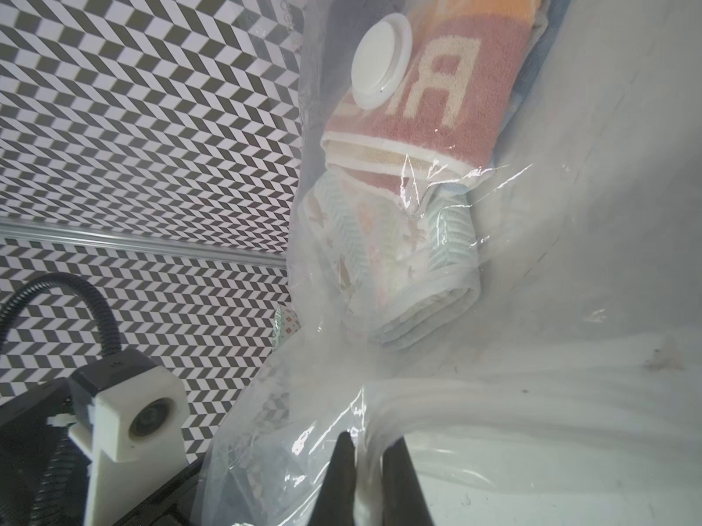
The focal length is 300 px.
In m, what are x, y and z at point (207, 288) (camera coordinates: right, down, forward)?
(-0.396, 0.065, 0.791)

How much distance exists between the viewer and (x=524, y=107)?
163 mm

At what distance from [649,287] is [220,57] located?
1.573 ft

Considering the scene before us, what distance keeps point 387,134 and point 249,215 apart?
2.006ft

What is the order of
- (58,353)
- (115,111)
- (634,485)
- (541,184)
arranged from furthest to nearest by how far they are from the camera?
1. (58,353)
2. (115,111)
3. (541,184)
4. (634,485)

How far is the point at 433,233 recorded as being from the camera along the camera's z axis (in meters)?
0.185

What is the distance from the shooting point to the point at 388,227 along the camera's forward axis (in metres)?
0.213

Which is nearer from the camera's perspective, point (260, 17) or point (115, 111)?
point (260, 17)

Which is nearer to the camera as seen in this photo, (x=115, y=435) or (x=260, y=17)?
(x=115, y=435)

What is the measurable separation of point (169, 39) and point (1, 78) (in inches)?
9.56

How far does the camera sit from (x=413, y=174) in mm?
175

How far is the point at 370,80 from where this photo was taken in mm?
196

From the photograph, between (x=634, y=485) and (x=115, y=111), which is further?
(x=115, y=111)

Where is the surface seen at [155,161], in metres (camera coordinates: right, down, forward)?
(-0.363, -0.174, 0.526)

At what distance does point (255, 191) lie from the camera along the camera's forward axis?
0.644 metres

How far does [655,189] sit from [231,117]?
20.03 inches

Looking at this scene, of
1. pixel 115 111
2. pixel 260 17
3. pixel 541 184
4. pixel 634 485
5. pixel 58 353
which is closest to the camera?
pixel 634 485

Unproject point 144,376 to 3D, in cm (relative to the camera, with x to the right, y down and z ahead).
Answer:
(-10.3, 5.3, 14.1)

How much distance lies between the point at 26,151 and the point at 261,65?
17.17 inches

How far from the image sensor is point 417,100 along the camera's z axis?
0.551 feet

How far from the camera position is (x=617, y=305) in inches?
4.93

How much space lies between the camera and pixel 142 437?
0.135 metres

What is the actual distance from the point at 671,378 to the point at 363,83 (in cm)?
20.6
